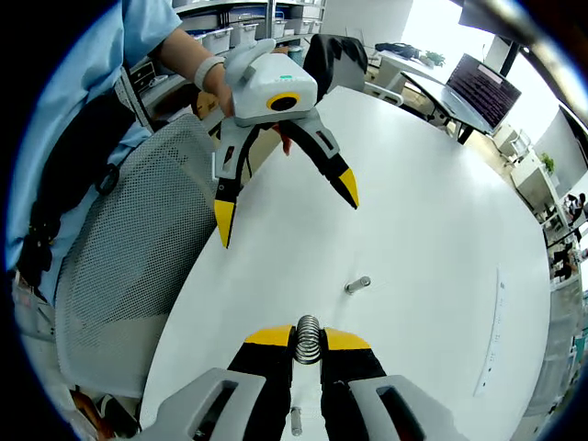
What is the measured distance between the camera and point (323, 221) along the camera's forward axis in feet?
0.957

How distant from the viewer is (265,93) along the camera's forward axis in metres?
0.115

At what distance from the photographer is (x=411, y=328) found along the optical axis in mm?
232

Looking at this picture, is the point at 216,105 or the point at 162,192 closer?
the point at 162,192

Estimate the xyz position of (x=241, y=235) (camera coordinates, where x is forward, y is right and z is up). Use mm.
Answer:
(273, -90, -2)

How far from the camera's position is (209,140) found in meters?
0.239

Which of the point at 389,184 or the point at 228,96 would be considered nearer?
the point at 228,96

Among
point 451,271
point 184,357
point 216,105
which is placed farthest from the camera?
point 216,105

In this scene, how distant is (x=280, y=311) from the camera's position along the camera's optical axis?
235 mm

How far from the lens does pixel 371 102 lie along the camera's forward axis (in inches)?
18.98

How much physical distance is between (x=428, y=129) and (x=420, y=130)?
57 mm

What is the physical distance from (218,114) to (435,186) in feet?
5.595

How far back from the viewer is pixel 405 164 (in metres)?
0.367

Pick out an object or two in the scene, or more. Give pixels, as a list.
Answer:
- grey mesh chair (139, 277)

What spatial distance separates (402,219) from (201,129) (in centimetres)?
34.9

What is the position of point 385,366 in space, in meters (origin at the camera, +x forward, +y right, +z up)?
(0.208, 0.115, -0.184)

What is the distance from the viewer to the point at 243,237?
0.272m

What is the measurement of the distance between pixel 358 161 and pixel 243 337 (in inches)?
14.18
